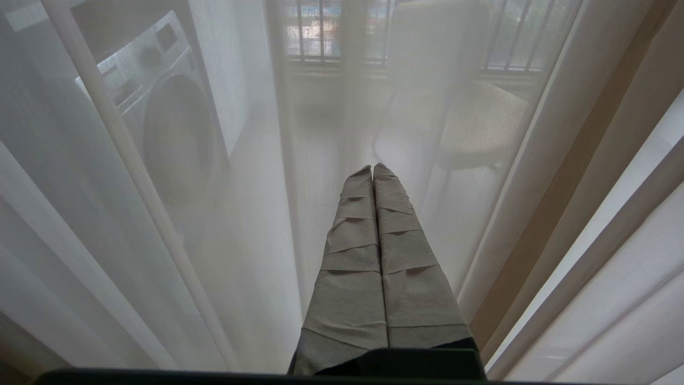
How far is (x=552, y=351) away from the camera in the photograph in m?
0.70

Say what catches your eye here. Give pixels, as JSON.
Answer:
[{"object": "washing machine", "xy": [160, 106]}]
